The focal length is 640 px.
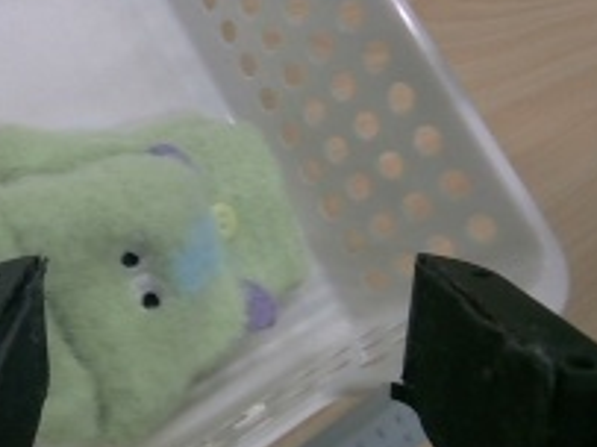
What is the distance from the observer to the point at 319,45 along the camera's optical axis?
215mm

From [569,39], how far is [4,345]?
15.22 inches

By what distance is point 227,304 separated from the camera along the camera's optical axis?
0.553 ft

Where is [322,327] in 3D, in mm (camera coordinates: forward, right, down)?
(236, 8, 38)

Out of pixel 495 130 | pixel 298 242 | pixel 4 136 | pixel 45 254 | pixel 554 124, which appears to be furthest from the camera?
pixel 554 124

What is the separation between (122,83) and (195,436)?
127 millimetres

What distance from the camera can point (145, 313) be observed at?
14.7 centimetres

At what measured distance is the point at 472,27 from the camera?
1.156 ft

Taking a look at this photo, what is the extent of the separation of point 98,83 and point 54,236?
0.107 meters

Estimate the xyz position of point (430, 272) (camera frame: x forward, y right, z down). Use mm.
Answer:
(89, 17, 7)

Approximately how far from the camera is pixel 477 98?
333 millimetres

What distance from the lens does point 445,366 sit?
8.4 cm

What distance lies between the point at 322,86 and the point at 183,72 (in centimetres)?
5.9

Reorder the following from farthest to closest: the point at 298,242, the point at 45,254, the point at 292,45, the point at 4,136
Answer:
the point at 292,45 > the point at 298,242 > the point at 4,136 > the point at 45,254

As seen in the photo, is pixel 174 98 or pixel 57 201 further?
pixel 174 98

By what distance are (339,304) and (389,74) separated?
86mm

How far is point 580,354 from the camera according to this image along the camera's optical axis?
0.068m

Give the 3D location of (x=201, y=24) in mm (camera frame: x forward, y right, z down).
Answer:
(249, -38, -77)

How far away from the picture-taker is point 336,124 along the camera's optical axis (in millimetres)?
221

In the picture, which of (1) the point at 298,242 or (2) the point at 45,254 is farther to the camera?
(1) the point at 298,242

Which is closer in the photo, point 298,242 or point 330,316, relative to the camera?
point 298,242

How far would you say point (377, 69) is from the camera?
0.669 ft

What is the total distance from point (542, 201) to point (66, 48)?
0.231m
